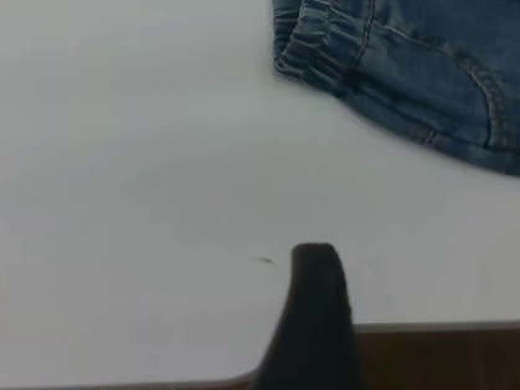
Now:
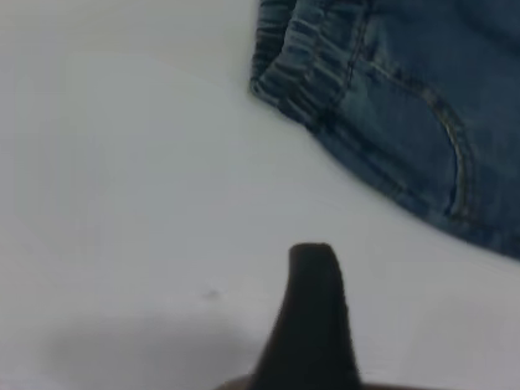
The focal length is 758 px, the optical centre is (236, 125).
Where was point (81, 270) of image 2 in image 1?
[135, 249]
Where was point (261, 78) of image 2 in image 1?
[283, 54]
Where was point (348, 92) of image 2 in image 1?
[367, 49]
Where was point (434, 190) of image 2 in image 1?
[470, 127]
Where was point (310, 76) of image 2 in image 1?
[328, 39]
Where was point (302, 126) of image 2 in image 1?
[329, 94]
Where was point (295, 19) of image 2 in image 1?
out of view
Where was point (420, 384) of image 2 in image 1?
[492, 319]
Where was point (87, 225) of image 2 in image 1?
[137, 208]
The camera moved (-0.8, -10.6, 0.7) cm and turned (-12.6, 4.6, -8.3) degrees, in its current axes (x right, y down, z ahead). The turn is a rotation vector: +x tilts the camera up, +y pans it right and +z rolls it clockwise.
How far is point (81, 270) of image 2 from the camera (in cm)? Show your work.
In image 1: (135, 249)
Lens distortion: small
Without the rotation = (135, 249) rotated by (12.6, -4.6, 8.3) degrees = (69, 62)
Parallax in y = 62 − 270 = -208 px
Pixels from centre = 62 − 125 = -63 px
Depth = (focal length × move down − pixels from centre × move ahead) ÷ parallax = (758 × (-10.6) − (-63) × 0.7) ÷ (-208) = (-8034.8 − (-44.1)) ÷ (-208) = -7990.7 ÷ (-208) = 38.4 cm
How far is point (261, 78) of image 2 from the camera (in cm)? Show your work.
In image 1: (283, 54)
Lens distortion: small
Without the rotation = (283, 54) rotated by (12.6, -4.6, 8.3) degrees = (245, -116)
Parallax in y = -116 − 78 = -194 px
Pixels from centre = -116 − 125 = -241 px
Depth = (focal length × move down − pixels from centre × move ahead) ÷ parallax = (758 × (-10.6) − (-241) × 0.7) ÷ (-194) = (-8034.8 − (-168.7)) ÷ (-194) = -7866.1 ÷ (-194) = 40.5 cm
